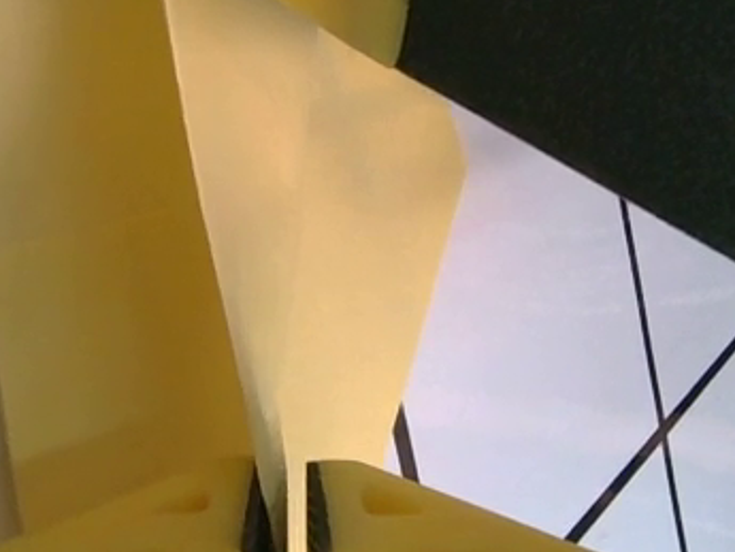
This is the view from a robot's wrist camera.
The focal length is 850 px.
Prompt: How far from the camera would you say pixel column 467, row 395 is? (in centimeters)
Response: I'd say 16 centimeters.

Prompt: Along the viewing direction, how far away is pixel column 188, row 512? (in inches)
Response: 3 inches from the camera.

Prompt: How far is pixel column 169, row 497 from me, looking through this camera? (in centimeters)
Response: 8 centimeters.

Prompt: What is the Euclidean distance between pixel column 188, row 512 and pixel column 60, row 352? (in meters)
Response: Just about 0.03 meters.

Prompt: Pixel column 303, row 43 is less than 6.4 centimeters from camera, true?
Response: Nope

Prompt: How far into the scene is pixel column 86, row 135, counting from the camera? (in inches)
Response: Maybe 4 inches.

